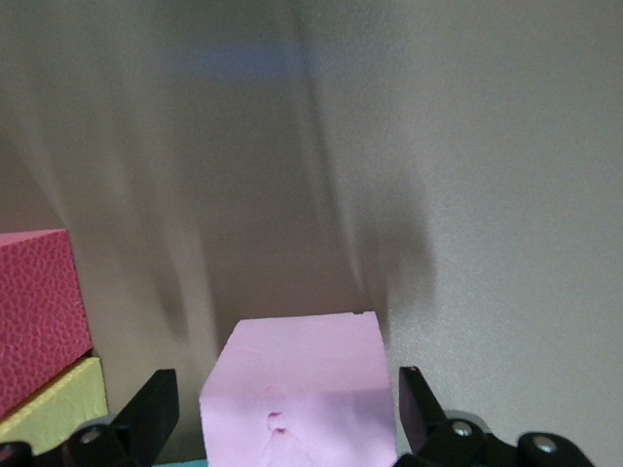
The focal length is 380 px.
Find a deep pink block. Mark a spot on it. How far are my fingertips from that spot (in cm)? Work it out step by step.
Where the fingertips would meet: pixel (289, 372), depth ≈ 16.4 cm
Deep pink block: pixel (34, 306), depth ≈ 15.3 cm
Ahead = object depth - fingertip depth = 15.3 - 16.4 = -1.1 cm
Right of the fingertips ≈ -10.4 cm
Down from the fingertips ≈ -3.0 cm
Straight-line distance = √(ahead² + right² + down²) = √((-1.1)² + (-10.4)² + (-3.0)²) = 10.9 cm
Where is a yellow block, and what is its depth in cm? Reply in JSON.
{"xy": [54, 403], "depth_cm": 15.4}
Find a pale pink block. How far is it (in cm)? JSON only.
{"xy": [297, 384], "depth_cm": 12.2}
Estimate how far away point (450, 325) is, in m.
0.17
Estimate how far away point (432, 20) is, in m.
0.15
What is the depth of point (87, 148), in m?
0.17
